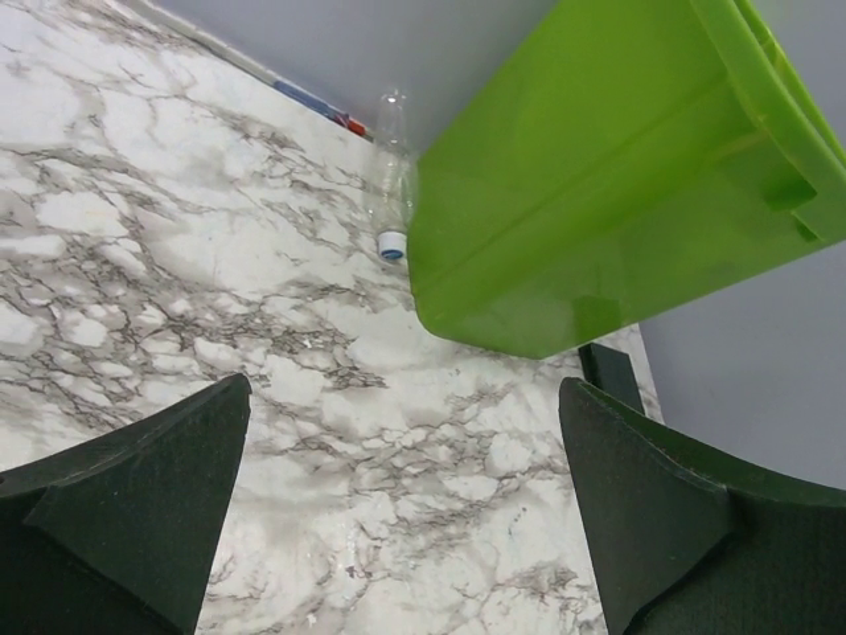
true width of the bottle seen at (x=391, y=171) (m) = 0.062
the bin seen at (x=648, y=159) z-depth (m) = 0.376
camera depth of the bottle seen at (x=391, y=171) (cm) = 65.4
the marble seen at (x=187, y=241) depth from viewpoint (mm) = 440
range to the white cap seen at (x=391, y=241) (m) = 0.568
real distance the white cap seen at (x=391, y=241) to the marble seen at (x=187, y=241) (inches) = 8.3
